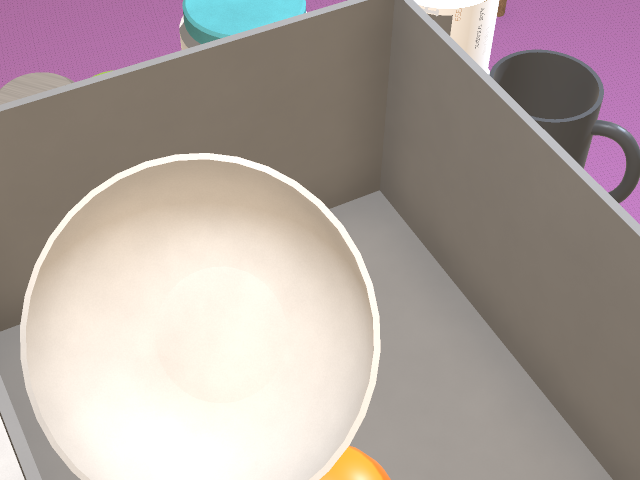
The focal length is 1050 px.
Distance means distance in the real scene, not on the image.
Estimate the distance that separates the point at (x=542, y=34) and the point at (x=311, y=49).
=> 1.620 meters
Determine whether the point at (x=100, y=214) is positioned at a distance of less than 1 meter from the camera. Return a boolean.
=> True
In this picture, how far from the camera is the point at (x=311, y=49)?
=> 0.629 meters
